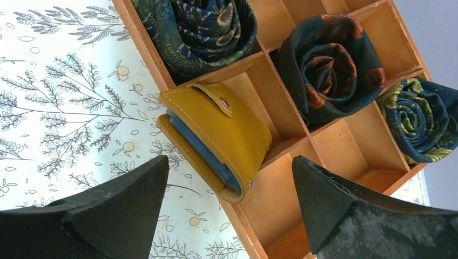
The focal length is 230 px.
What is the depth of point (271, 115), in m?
0.237
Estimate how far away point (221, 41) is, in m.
0.171
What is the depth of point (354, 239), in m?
0.075
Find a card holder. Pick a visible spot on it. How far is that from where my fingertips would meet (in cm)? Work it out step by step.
Where the fingertips would meet: at (229, 160), depth: about 14.9 cm
Card holder: at (214, 129), depth: about 14.9 cm
Forward = object depth - fingertip depth = 14.9 - 14.9 = 0.0 cm
Right of the fingertips: about -1.0 cm
Down from the fingertips: about -2.0 cm
Total distance = sqrt(forward^2 + right^2 + down^2) = sqrt(0.0^2 + (-1.0)^2 + (-2.0)^2) = 2.2 cm
